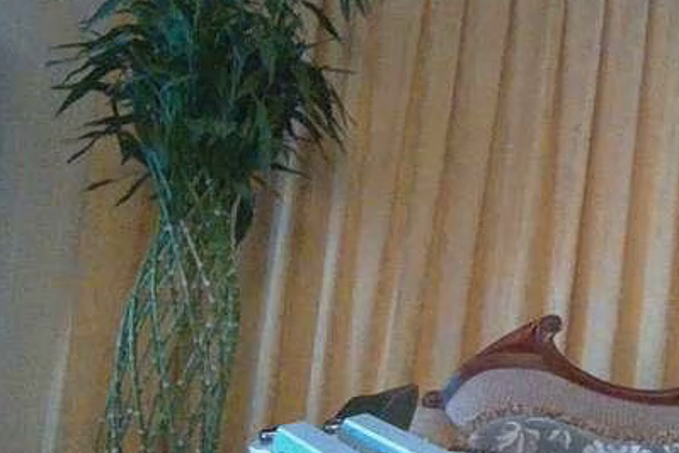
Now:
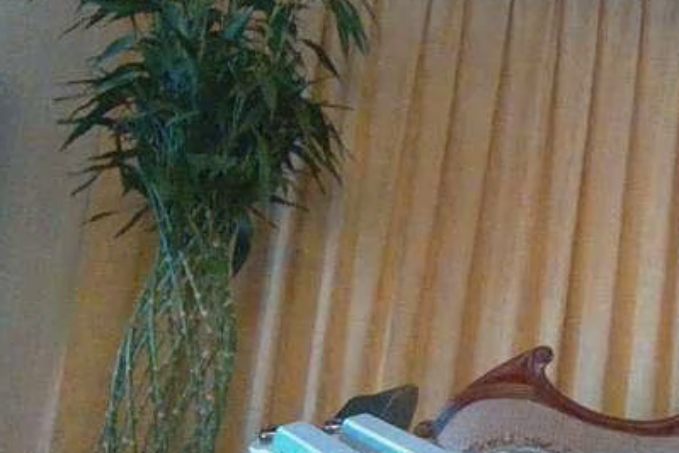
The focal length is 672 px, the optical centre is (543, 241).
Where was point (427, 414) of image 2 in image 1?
[435, 384]
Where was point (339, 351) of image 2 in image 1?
[345, 321]
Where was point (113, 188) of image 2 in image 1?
[111, 155]
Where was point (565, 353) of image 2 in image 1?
[575, 321]
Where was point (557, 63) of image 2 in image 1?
[564, 26]
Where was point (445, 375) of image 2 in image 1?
[452, 344]
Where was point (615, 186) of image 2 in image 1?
[624, 152]
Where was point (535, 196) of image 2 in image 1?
[542, 163]
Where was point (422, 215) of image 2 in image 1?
[428, 183]
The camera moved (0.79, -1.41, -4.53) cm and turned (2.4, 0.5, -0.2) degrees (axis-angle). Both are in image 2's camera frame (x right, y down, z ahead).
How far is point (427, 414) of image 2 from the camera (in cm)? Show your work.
Same point in image 1: (435, 384)
Lens distortion: small
Corrected for the turn = (435, 384) rotated by (-2.4, -0.5, 0.2) degrees = (427, 414)
Shift in x = 427 - 427 = 0 px, too small to triangulate
Estimated depth ≈ 249.5 cm
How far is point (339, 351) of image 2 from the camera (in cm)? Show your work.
Same point in image 1: (345, 321)
Lens distortion: small
Corrected for the turn = (345, 321) rotated by (-2.4, -0.5, 0.2) degrees = (337, 349)
Shift in x = 337 - 339 = -2 px, too small to triangulate
Estimated depth ≈ 249.0 cm
